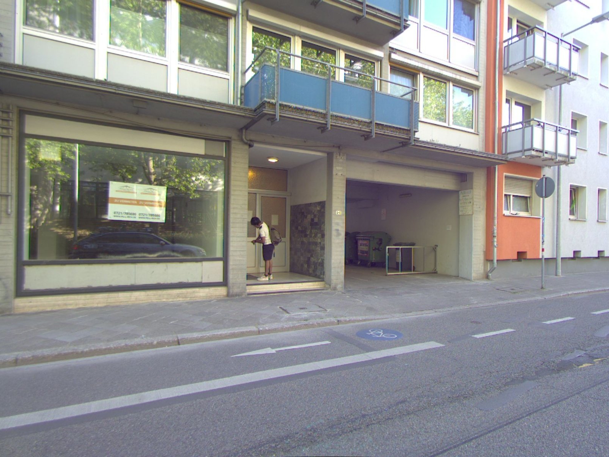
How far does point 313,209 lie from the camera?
33.3 ft

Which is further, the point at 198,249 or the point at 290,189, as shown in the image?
the point at 290,189

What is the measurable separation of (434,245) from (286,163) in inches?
239

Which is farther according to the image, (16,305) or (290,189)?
(290,189)

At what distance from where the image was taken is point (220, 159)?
873cm

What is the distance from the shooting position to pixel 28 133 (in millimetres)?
6854

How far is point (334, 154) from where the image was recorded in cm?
943

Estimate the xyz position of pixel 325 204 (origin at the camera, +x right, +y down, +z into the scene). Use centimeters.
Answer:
(54, -59, 957)

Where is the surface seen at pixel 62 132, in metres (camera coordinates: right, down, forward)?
(-4.32, -1.65, 7.05)

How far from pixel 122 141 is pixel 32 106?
1.42 m

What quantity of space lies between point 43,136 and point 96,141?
0.79 metres

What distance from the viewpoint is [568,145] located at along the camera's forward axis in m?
12.1

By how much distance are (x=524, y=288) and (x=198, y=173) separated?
9.73 m

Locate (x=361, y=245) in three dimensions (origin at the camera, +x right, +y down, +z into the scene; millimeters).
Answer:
(2406, 681, 15525)

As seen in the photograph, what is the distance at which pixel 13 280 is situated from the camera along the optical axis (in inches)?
265

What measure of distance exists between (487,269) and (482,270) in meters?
0.16

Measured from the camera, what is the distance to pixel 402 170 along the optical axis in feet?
36.6

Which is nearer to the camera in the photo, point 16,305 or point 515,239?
point 16,305

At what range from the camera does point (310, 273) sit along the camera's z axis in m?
10.1

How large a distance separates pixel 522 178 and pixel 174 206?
13493 millimetres

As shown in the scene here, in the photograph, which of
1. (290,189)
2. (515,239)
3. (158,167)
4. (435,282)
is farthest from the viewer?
(515,239)

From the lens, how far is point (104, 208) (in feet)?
24.2

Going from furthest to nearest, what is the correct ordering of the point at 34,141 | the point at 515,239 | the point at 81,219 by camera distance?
the point at 81,219, the point at 515,239, the point at 34,141
